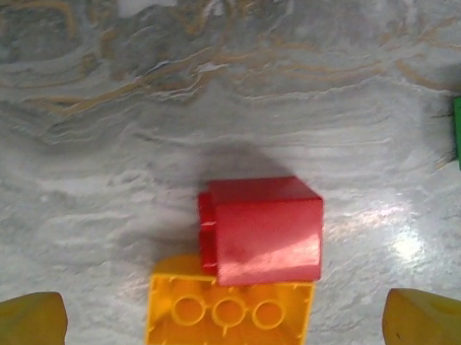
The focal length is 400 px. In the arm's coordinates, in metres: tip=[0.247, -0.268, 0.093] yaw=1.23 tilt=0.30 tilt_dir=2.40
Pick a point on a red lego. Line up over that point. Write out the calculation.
Red lego: pixel (263, 229)
Going straight down, the gripper lands at: (205, 236)
Gap right in the image ≈ 0.020 m
Gap up in the image ≈ 0.004 m
Image right, in the arm's axes = (cos(yaw), sin(yaw)) = (cos(1.23), sin(1.23)) = (0.334, 0.942)
Image up, in the arm's axes = (-sin(yaw), cos(yaw)) = (-0.942, 0.334)
Move = gap right × image right + gap up × image up = 0.020 × (0.334, 0.942) + 0.004 × (-0.942, 0.334) = (0.003, 0.020) m
Goal = tip + move = (0.247, -0.268) + (0.003, 0.020) = (0.250, -0.248) m
Distance to move = √(0.003² + 0.020²) = 0.02022 m
Lined up already (within 0.02 m)? 0.02022 ≥ 0.02, so no
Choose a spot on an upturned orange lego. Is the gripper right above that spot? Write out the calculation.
Upturned orange lego: pixel (227, 309)
Going straight down, the gripper lands at: (205, 236)
Gap right in the image ≈ 0.009 m
Gap up in the image ≈ -0.034 m
Image right, in the arm's axes = (cos(yaw), sin(yaw)) = (cos(1.23), sin(1.23)) = (0.334, 0.942)
Image up, in the arm's axes = (-sin(yaw), cos(yaw)) = (-0.942, 0.334)
Move = gap right × image right + gap up × image up = 0.009 × (0.334, 0.942) + (-0.034) × (-0.942, 0.334) = (0.035, -0.003) m
Goal = tip + move = (0.247, -0.268) + (0.035, -0.003) = (0.282, -0.271) m
Distance to move = √(0.035² + (-0.003)²) = 0.035 m
Lined up (within 0.02 m)? 0.035 ≥ 0.02, so no
